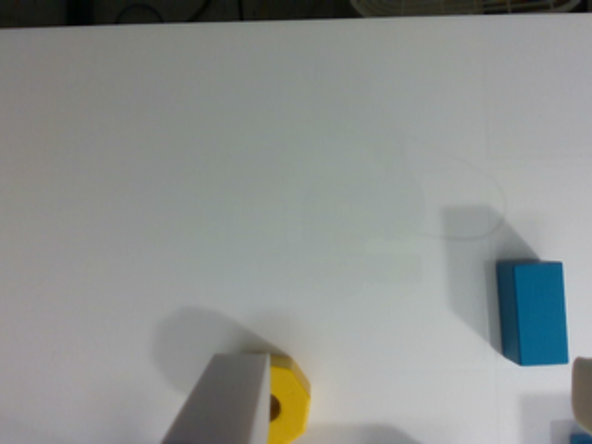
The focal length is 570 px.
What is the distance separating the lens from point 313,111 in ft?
1.21

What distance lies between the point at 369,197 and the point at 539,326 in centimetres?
12.7

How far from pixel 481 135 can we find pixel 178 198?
0.655 feet

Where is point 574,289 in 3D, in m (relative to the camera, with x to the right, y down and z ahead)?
(0.176, 0.044, 0.364)

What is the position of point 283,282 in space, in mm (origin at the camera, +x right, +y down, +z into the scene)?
(-9, 40, 368)

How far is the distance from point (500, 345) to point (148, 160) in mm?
255

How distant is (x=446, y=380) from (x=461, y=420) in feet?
0.09

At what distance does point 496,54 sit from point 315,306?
0.20 meters

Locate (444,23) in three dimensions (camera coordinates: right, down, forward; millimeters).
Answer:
(94, -127, 366)

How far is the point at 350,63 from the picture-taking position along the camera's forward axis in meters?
0.37

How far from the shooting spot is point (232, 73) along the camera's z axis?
0.37 m

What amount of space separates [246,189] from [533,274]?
0.599 feet

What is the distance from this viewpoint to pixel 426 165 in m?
0.37

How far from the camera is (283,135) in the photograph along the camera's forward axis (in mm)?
368

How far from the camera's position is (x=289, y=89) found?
14.49 inches

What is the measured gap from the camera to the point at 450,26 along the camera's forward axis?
366 mm

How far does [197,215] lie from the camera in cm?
36.9

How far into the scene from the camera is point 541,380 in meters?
0.36
